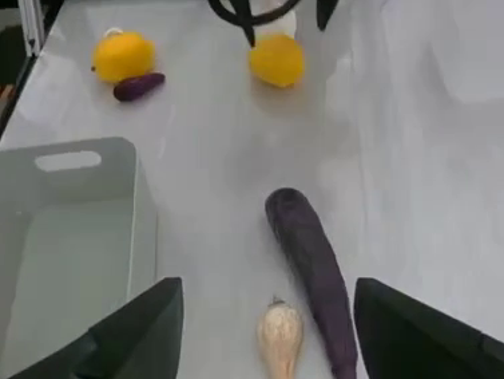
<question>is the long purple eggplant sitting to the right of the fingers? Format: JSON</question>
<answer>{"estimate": true}</answer>
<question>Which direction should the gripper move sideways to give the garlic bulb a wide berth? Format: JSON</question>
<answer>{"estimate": "left"}</answer>
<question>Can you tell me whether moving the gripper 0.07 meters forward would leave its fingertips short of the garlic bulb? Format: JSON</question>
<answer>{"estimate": true}</answer>
